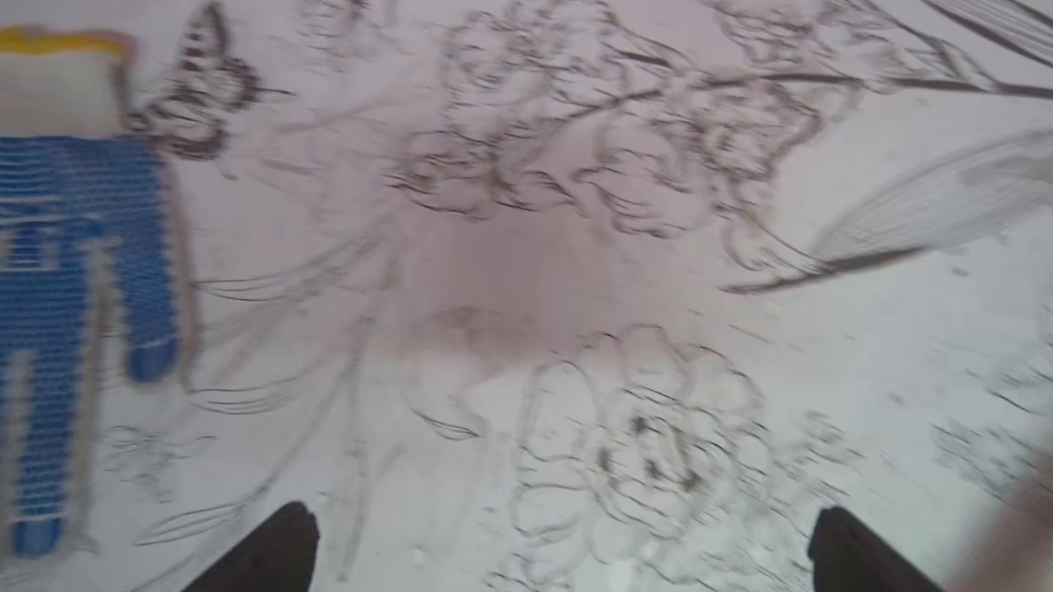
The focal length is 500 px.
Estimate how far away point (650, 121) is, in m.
0.242
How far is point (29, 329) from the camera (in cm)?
20.9
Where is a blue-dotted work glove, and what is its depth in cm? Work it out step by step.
Pixel: (23, 223)
Edge pixels: (27, 35), (27, 555)
Size in the image = 555 − 35 = 520 px
True size ≈ 21.1 cm
Depth = focal length × true size / size in the image = 500 × 21.1 / 520 = 20.3 cm
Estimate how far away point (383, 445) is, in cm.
20.9
